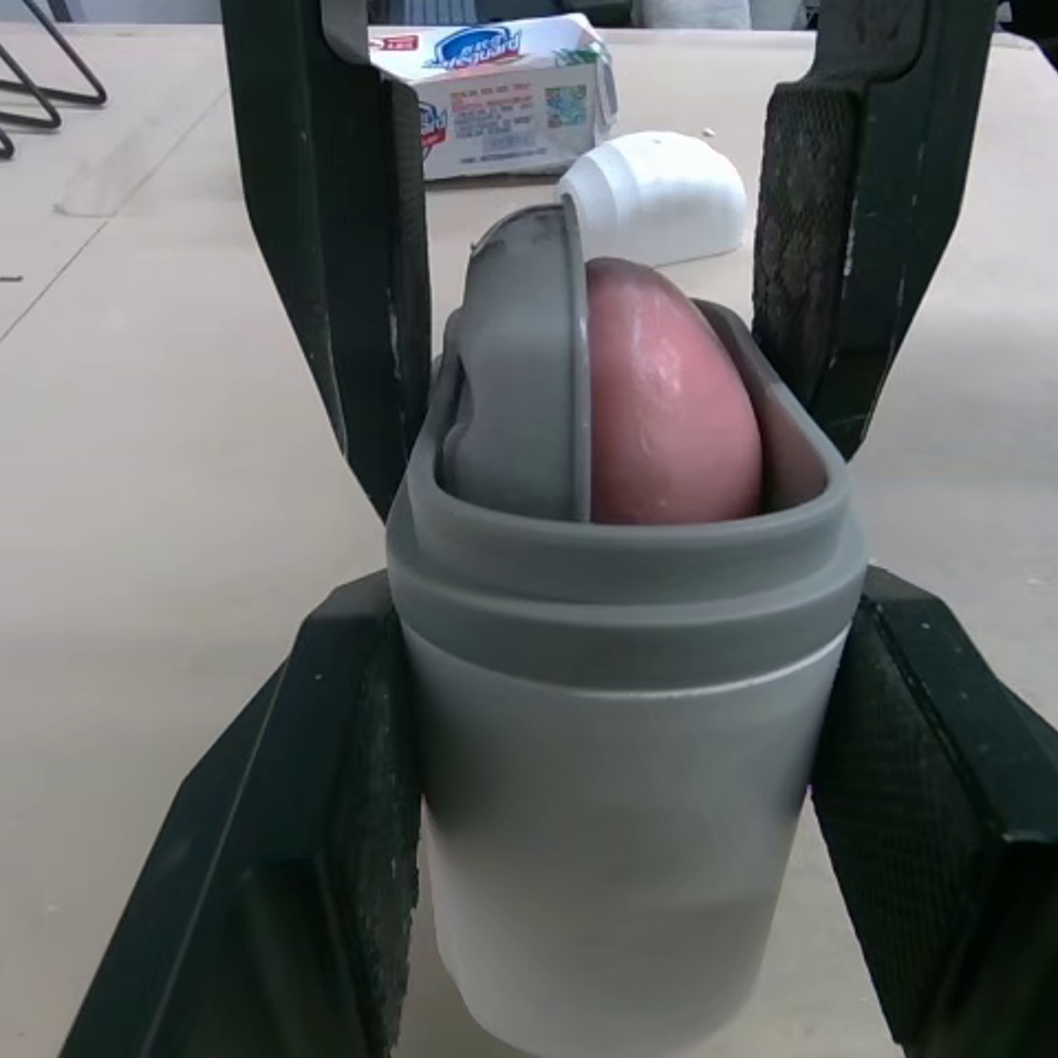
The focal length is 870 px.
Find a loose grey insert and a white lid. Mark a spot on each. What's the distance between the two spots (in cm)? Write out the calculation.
Loose grey insert: pixel (514, 375), depth ≈ 7.0 cm
White lid: pixel (657, 195), depth ≈ 27.7 cm
Difference in the image plane ≈ 10.0 cm
Depth difference = 27.7 - 7.0 = 20.7 cm
Total distance = sqrt(difference in the image plane^2 + depth difference^2) = sqrt(10.0^2 + 20.7^2) = 23.0 cm
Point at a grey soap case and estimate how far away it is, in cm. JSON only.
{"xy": [627, 838], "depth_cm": 7.3}
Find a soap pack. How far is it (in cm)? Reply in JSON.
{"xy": [497, 100], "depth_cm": 31.3}
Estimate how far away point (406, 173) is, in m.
0.083
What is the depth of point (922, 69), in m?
0.075
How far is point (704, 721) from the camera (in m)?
0.066
